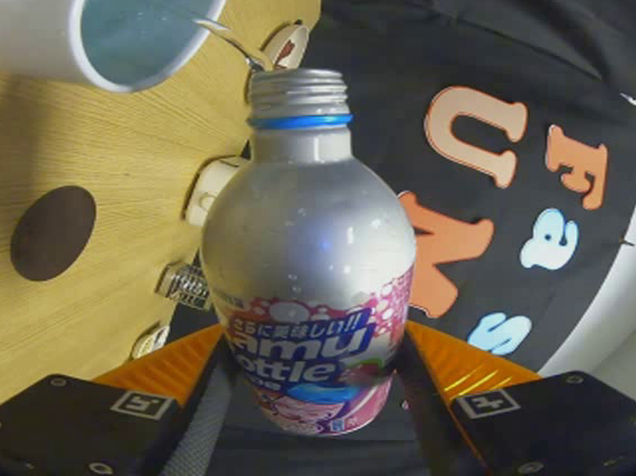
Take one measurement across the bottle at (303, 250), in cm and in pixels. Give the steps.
True span ≈ 5.9 cm
Opposite edges: (202, 235), (413, 267)
Span in the image = √((413 − 202)² + (267 − 235)²) = 213 px
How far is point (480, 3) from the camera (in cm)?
66.6
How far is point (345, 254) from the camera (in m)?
0.088
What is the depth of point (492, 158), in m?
0.817
